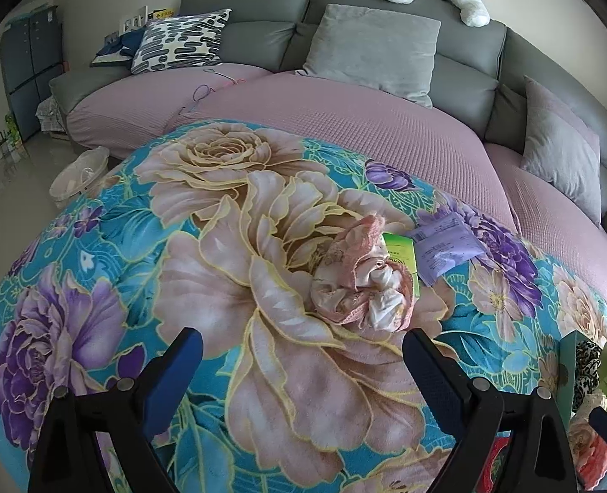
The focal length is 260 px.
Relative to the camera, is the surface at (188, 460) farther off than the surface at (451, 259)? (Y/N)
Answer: N.
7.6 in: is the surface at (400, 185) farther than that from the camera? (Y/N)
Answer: Y.
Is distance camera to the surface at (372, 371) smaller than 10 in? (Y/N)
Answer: Y.
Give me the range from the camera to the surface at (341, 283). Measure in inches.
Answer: 7.1 in.
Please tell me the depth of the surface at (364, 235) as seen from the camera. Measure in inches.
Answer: 7.0 in.
